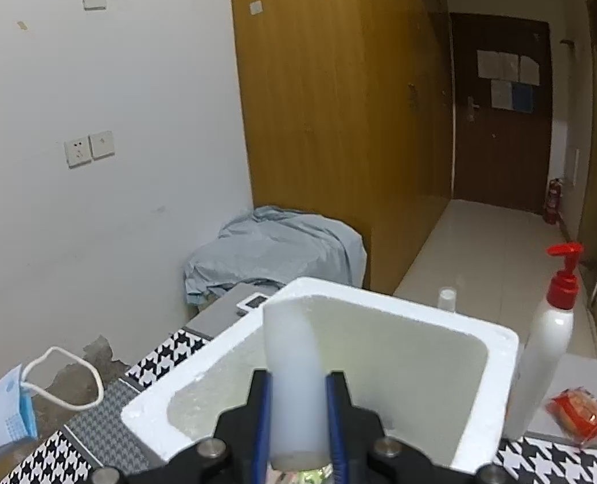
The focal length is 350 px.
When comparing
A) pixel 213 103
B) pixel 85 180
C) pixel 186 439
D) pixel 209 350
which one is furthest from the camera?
pixel 213 103

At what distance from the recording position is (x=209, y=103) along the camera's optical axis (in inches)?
53.04

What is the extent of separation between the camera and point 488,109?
3.026m

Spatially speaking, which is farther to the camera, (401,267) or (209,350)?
(401,267)

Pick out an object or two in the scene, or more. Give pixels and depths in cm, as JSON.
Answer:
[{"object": "white foam strip", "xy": [291, 376], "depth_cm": 11.8}, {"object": "open foam box", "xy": [492, 359], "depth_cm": 17.0}, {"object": "red snack packet", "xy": [581, 413], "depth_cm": 24.5}]

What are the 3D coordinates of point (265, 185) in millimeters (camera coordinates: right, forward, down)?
(-154, 1626, -264)

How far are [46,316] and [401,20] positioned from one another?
2.002m

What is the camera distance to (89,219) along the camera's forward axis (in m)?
0.982

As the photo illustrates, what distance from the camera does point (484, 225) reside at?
284.0cm

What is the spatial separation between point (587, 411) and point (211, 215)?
1.426 m

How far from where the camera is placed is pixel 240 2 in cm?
129.6

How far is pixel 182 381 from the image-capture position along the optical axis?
0.584 ft

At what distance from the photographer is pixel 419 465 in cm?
6.5

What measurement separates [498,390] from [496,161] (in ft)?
12.223

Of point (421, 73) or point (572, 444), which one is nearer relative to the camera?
point (572, 444)

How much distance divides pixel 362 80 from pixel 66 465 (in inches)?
53.42

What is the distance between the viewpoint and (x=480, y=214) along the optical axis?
3.129 m

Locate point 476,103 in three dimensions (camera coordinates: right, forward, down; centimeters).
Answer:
(179.2, 307.8, -147.9)
